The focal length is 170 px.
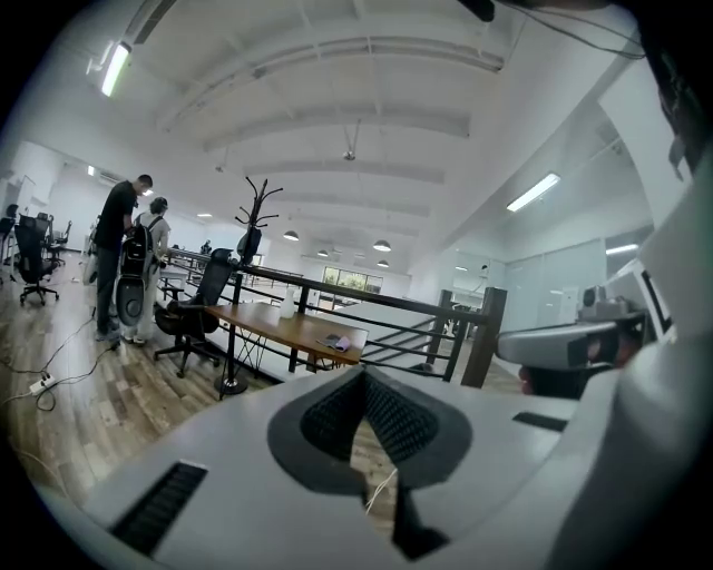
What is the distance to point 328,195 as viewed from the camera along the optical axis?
468.2 centimetres

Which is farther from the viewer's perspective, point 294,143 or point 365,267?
point 365,267

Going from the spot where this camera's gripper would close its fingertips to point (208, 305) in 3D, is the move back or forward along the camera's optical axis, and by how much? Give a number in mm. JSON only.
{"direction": "forward", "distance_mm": 1177}

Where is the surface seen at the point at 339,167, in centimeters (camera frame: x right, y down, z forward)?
(-44.8, -268.2, 345.7)

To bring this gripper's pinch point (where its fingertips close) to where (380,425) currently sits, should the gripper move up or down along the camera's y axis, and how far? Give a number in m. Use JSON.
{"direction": "down", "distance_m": 0.030}

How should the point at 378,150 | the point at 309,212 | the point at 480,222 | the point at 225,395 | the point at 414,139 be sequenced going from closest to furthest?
the point at 225,395, the point at 480,222, the point at 414,139, the point at 378,150, the point at 309,212

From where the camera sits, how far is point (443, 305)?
255.2 centimetres

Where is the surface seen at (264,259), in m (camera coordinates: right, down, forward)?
(-3.310, -0.799, 5.462)

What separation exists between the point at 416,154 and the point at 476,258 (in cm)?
270.8

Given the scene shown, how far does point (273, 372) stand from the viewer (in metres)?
1.418

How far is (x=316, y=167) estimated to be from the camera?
3.558 meters

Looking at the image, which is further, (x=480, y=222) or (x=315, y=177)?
(x=315, y=177)

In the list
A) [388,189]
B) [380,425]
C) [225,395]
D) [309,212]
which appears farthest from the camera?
[309,212]

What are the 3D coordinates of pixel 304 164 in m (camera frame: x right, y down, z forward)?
(-1.298, -2.865, 3.472)

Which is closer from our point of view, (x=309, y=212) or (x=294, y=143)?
(x=294, y=143)

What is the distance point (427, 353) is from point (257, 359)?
164.0 cm

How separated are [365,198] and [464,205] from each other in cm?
301.3

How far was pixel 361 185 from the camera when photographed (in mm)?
3939

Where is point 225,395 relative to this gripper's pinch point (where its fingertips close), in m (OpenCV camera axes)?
(-1.088, 0.871, 0.891)

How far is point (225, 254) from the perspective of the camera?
4.614 feet

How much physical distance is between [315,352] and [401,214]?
4959 mm

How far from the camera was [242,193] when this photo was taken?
4253 millimetres

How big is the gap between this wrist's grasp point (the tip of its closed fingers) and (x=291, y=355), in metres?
1.668

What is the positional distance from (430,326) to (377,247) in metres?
2.710

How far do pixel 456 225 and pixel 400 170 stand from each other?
1851mm

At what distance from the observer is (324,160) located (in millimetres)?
3292

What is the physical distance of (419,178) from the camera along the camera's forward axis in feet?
10.740
